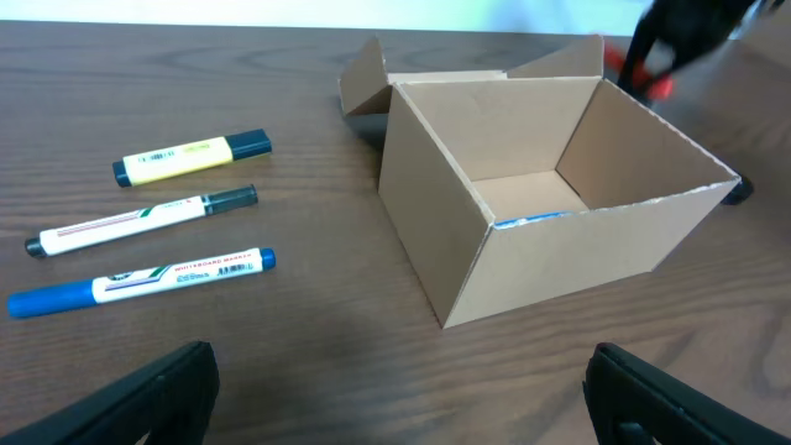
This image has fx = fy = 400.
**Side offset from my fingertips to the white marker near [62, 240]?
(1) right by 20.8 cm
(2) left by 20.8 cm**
2

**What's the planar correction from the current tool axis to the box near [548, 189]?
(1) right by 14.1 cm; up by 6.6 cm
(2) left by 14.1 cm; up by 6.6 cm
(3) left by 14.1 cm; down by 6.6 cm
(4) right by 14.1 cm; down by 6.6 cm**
4

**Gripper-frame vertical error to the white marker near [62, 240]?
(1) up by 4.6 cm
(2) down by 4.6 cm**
2

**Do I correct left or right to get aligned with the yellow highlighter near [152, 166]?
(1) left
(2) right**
1

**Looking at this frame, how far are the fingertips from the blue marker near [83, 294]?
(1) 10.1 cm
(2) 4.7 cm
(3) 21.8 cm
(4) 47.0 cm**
3

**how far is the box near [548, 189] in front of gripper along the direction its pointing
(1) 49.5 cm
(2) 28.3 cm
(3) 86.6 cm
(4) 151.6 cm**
2

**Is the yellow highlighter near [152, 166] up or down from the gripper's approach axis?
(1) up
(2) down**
2

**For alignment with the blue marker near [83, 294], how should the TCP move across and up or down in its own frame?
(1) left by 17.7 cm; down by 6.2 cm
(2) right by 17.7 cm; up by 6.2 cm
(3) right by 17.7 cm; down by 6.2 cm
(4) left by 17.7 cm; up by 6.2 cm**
1

